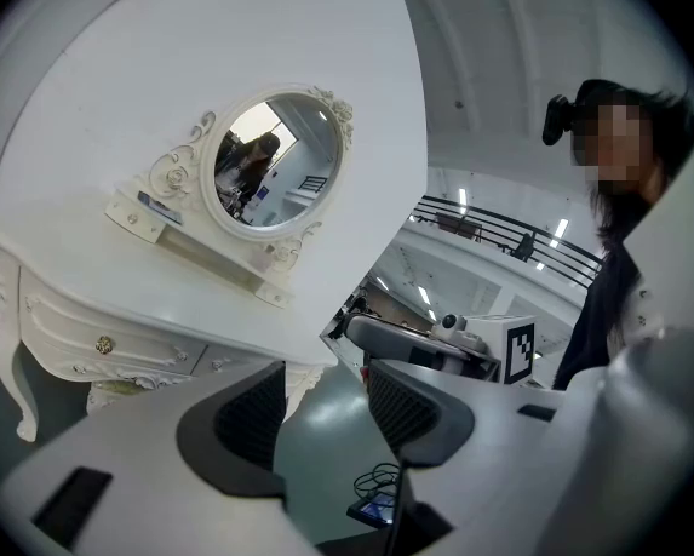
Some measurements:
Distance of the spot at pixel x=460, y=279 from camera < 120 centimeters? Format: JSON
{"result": false}
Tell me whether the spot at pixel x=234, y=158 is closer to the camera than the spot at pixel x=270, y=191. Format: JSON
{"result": true}
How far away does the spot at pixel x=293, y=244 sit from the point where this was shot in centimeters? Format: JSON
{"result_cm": 76.4}
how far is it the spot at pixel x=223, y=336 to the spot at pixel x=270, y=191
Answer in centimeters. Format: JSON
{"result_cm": 56.9}
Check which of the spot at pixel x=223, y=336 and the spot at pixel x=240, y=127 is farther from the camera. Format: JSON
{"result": "spot at pixel x=240, y=127"}
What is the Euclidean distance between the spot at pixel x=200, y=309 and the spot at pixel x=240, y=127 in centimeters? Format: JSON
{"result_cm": 59.5}
